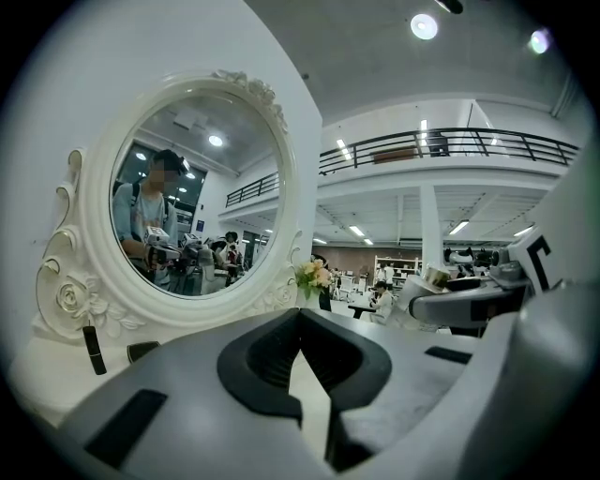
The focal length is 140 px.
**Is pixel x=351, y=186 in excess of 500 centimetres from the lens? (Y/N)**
N.

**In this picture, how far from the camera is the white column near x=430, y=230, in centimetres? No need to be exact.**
About 160 centimetres.

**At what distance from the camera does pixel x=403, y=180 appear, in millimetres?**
About 1917 millimetres.

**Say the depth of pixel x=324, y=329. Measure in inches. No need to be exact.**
About 3 inches.

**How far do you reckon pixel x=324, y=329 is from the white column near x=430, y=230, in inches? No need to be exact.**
About 95 inches.

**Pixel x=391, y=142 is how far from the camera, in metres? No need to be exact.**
About 2.33 metres.

